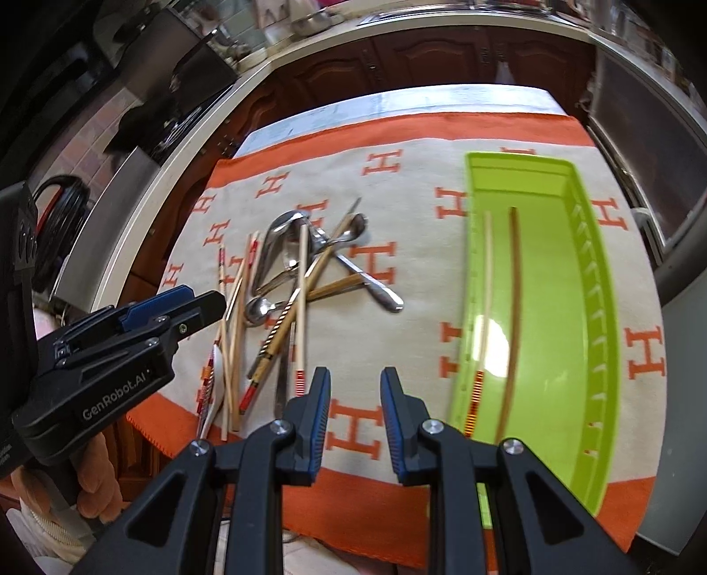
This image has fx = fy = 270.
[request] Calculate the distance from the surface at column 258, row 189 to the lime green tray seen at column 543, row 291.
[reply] Roughly 40.0cm.
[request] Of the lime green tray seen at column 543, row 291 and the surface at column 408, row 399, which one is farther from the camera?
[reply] The lime green tray seen at column 543, row 291.
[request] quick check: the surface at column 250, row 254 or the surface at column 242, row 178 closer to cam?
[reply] The surface at column 250, row 254.
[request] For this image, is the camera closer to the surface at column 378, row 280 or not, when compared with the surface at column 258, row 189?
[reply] Yes.
